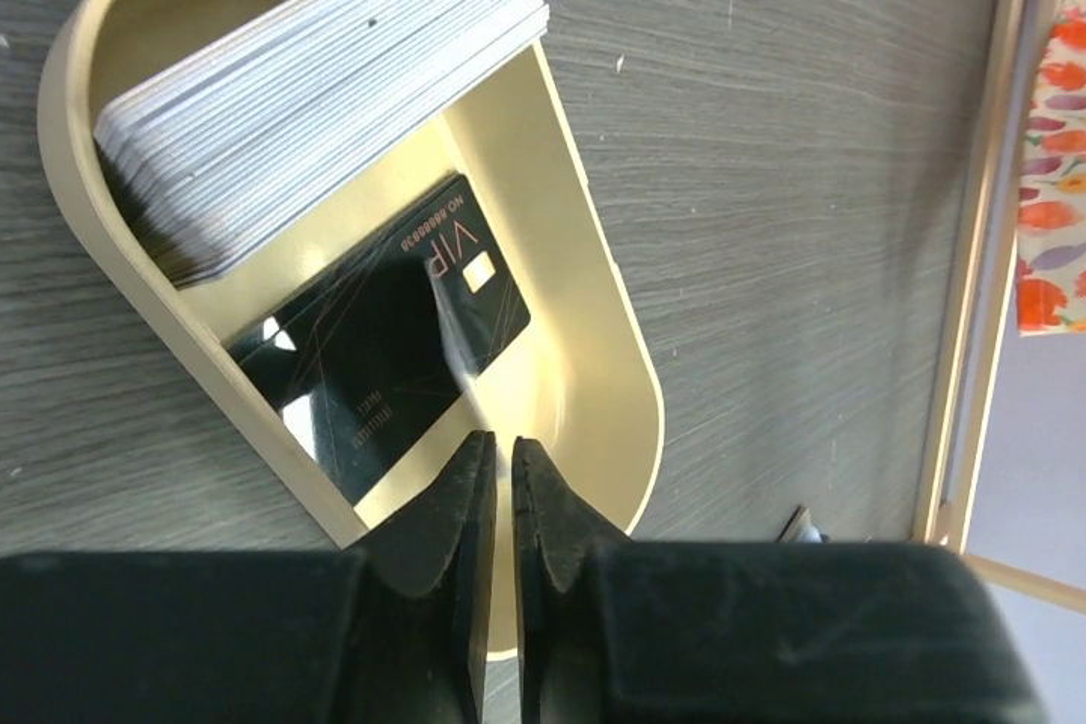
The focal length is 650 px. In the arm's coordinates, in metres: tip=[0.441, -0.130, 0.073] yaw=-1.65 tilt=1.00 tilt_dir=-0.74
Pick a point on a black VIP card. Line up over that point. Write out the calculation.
Black VIP card: at (340, 358)
Going straight down, the gripper lands at: (388, 411)
Gap right in the image ≈ -0.014 m
Gap up in the image ≈ 0.016 m
Image right, in the arm's axes = (cos(yaw), sin(yaw)) = (cos(-1.65), sin(-1.65)) = (-0.079, -0.997)
Image up, in the arm's axes = (-sin(yaw), cos(yaw)) = (0.997, -0.079)
Move = gap right × image right + gap up × image up = -0.014 × (-0.079, -0.997) + 0.016 × (0.997, -0.079) = (0.017, 0.013) m
Goal = tip + move = (0.441, -0.130) + (0.017, 0.013) = (0.458, -0.117) m
Length of the move = √(0.017² + 0.013²) = 0.021 m
Lined up before the move (within 0.02 m)? 0.021 ≥ 0.02, so no
